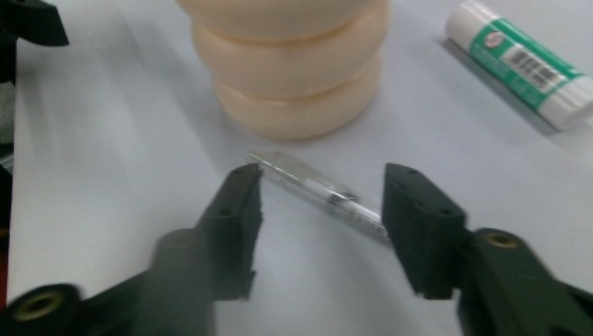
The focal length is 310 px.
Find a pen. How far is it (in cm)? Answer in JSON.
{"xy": [287, 171], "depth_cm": 16.9}
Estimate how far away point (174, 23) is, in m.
0.26
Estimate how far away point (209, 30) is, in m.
0.14
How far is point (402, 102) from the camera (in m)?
0.19
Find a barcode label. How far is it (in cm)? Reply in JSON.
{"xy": [530, 66], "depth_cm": 16.2}
